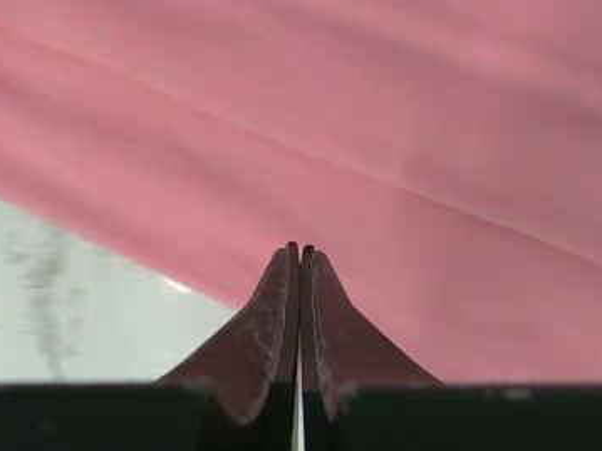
Question: Length of the straight line joining the surface at x=205, y=371 and the surface at x=326, y=384? Answer in cm. Return JSON.
Answer: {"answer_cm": 1.6}

Question: I want to know how far the surface at x=161, y=61 is from the camera. Answer in cm. Return JSON.
Answer: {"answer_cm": 22.2}

Question: How much distance separates the camera from the surface at x=326, y=384? Answer in cm. Return JSON.
Answer: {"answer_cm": 7.8}

Question: Which lies at the greater depth: the surface at x=351, y=15 or the surface at x=205, y=371? Return JSON.
Answer: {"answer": "surface at x=351, y=15"}

